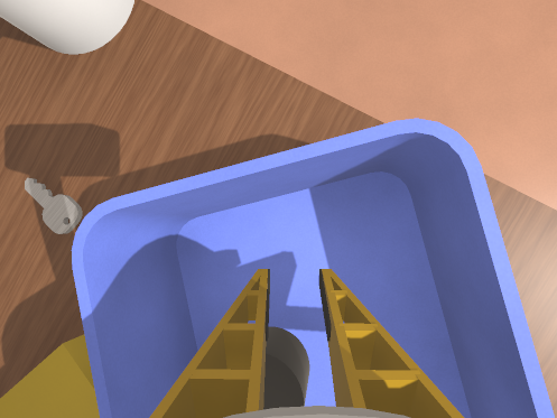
Q1. What distance separates point (553, 239) from the camera?
A1. Around 0.15 m.

Q2. How far from the key at (55, 207) is the block at (53, 392)?
A2. Around 0.09 m.

Q3. Find the difference in distance from the camera, the key at (55, 207) versus the block at (53, 392).
A3. Looks like 0.04 m.

Q4. the depth at point (391, 72)?
A4. Maybe 0.17 m.

Q5. Find out if point (508, 19) is farther than 0.3 m from the camera
A5. No.

